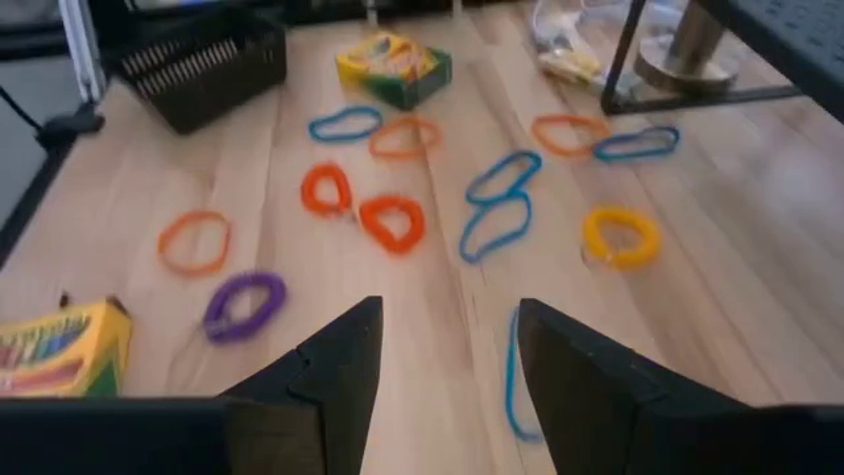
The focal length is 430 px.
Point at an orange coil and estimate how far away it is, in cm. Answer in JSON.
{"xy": [194, 217], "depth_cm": 34.2}
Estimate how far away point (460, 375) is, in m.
0.25
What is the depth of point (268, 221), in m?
0.34
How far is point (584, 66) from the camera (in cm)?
41.4
